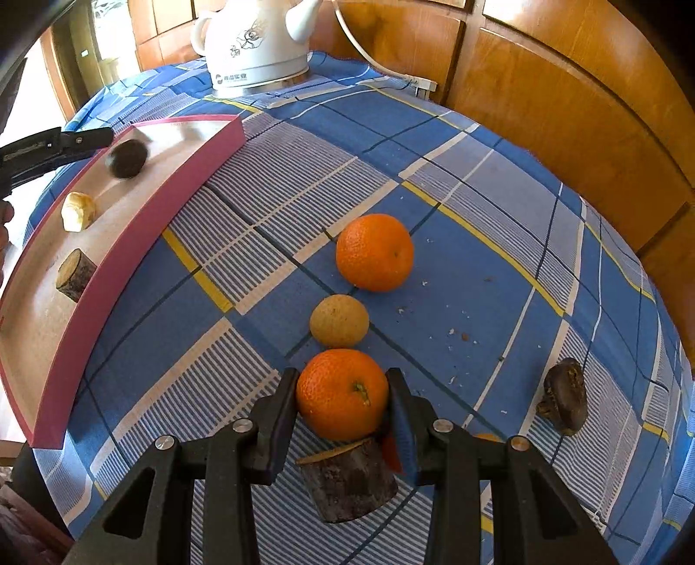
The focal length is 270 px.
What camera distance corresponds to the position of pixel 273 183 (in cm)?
18.0

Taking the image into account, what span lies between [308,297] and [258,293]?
0.028 meters

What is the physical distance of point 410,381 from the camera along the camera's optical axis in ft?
0.425

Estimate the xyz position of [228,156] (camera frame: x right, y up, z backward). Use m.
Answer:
(-0.096, 0.125, -0.186)

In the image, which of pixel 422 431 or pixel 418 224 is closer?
pixel 422 431

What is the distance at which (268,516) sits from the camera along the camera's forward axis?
0.093 m

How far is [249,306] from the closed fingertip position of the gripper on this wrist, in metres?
0.063

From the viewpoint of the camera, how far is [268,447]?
6.8cm

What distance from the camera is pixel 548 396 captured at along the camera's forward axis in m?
0.113

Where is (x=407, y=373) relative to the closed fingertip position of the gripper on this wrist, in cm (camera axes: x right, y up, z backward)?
(3.2, 0.1, -0.2)

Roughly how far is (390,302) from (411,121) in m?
0.226

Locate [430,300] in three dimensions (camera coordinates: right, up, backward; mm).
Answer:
(51, 2, -149)

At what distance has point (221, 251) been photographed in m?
0.151

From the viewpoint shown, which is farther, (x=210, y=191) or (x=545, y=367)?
(x=210, y=191)

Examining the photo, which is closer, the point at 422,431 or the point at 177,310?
the point at 422,431

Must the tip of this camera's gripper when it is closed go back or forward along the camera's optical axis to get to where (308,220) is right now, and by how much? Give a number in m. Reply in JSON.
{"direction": "forward", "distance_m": 0.037}

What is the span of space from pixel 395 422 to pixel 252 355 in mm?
77

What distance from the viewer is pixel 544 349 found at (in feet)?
0.460

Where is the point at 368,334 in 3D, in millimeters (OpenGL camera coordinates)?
(14, -16, -138)

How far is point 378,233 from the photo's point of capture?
124mm

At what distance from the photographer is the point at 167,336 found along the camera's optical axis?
125mm

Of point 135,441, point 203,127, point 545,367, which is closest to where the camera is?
point 135,441

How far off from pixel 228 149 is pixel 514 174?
11.03 inches

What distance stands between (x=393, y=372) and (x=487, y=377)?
6.4 cm

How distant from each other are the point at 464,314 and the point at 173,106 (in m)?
0.464

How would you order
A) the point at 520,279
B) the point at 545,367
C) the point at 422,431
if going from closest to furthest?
the point at 422,431 < the point at 545,367 < the point at 520,279

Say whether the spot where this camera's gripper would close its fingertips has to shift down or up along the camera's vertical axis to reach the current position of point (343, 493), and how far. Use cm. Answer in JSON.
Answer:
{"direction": "down", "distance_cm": 3.0}
